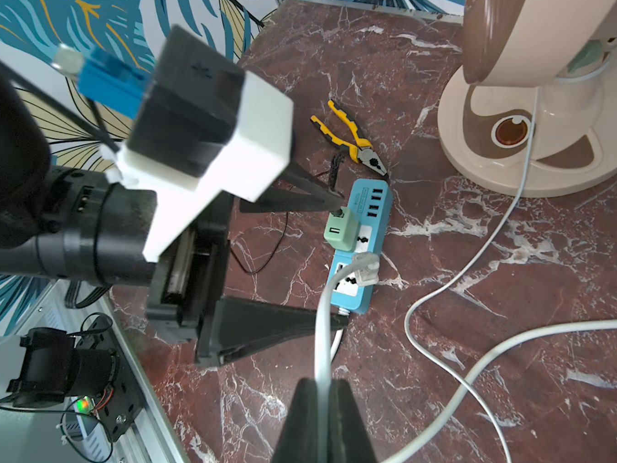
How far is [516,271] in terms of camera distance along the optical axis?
0.323 metres

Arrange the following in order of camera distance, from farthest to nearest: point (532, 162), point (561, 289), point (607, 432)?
1. point (532, 162)
2. point (561, 289)
3. point (607, 432)

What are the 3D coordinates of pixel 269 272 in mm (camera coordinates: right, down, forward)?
(-57, 56, 465)

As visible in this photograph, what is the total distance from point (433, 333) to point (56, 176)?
34.9cm

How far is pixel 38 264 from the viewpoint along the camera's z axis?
162 millimetres

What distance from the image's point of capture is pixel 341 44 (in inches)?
22.19

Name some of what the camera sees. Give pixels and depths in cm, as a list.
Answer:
- light blue power strip (362,242): 38.1 cm

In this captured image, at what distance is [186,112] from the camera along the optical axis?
0.086m

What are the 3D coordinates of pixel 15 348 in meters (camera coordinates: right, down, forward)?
(-0.361, 0.135, 0.401)

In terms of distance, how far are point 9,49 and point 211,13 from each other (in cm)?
36.1

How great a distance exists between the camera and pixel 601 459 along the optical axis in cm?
25.3

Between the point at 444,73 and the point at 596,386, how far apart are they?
0.394 meters

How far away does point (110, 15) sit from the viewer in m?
0.559

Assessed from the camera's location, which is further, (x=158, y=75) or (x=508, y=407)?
(x=508, y=407)

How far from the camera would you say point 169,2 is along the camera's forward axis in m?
0.610

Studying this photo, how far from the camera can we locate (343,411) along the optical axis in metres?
0.079

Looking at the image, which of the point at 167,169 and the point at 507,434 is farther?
the point at 507,434

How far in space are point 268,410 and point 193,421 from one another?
121mm
